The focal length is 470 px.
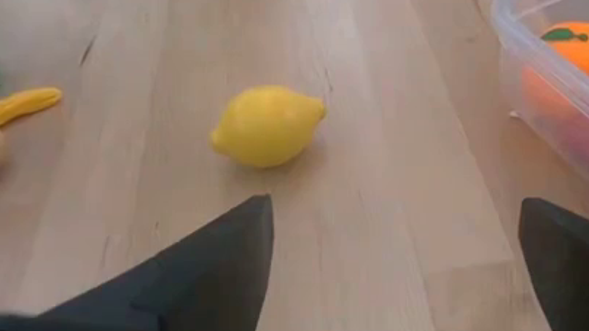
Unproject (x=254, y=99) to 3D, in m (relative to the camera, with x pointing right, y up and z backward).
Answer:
(-0.020, 0.035, -0.251)

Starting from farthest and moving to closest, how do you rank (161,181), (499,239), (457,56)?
1. (457,56)
2. (161,181)
3. (499,239)

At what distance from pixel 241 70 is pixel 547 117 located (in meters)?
0.195

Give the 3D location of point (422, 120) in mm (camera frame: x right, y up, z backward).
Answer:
(78, 28, -281)

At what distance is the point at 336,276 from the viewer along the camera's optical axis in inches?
9.02

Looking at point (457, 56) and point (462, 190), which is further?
point (457, 56)

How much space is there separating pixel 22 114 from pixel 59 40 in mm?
79

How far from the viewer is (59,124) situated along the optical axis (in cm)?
31.2

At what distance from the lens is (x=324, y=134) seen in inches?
11.12

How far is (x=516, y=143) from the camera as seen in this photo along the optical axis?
262 millimetres

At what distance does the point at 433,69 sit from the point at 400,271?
0.483 ft

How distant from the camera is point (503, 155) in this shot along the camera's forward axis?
25.8 cm

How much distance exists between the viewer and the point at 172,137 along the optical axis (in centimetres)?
29.5

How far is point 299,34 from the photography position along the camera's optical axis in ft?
1.125

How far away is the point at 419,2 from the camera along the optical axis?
0.352 meters

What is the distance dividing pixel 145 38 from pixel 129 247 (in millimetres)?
171

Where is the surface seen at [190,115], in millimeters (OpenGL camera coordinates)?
(-64, 31, -305)

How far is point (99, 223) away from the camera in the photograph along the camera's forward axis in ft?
0.865

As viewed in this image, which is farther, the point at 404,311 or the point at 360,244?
the point at 360,244

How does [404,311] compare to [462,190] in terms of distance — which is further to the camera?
[462,190]

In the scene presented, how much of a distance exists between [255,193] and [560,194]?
0.165 m

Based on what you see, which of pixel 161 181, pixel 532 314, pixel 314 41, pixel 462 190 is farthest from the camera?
pixel 314 41
